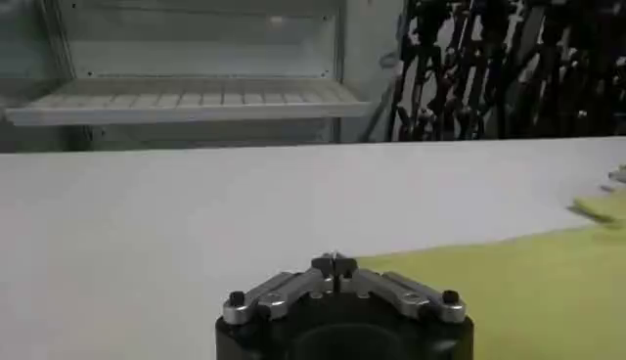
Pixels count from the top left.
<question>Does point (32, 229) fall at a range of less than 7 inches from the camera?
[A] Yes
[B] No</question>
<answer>B</answer>
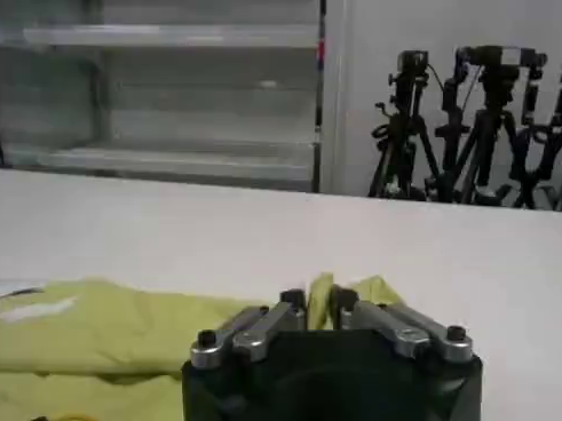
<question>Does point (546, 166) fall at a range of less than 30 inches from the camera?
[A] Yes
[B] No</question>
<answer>B</answer>
